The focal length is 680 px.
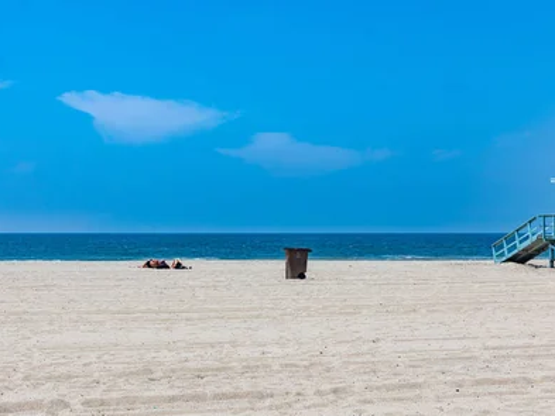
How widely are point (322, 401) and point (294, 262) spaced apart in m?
13.5

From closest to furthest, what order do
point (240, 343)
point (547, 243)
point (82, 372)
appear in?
point (82, 372) → point (240, 343) → point (547, 243)

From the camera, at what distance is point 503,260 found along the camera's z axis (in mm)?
26654

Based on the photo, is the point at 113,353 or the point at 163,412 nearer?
the point at 163,412

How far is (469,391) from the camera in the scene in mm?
6685

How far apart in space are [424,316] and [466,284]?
7.00 meters

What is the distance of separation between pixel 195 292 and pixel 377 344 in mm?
7178

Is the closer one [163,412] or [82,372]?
[163,412]

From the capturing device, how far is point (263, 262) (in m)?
29.8

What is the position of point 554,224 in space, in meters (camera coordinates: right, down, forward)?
(9.52, 0.59, 23.64)

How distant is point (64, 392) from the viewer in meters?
6.41

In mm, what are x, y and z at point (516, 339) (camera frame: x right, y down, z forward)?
(3302, 1820, 9495)

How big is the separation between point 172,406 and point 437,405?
7.86 feet

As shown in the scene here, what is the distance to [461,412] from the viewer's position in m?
6.02

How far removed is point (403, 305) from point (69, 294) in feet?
23.8

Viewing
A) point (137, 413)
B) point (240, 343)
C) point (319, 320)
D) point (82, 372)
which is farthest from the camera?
point (319, 320)

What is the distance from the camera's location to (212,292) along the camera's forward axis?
15298mm

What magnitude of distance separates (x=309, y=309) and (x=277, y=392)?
6.05 metres

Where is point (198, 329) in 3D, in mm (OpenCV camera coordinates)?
(-1179, 1809, 10062)

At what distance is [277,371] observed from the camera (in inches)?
289

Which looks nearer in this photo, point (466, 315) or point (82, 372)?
point (82, 372)

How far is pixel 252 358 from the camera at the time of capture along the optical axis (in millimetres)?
7944

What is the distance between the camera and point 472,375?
7.28 metres
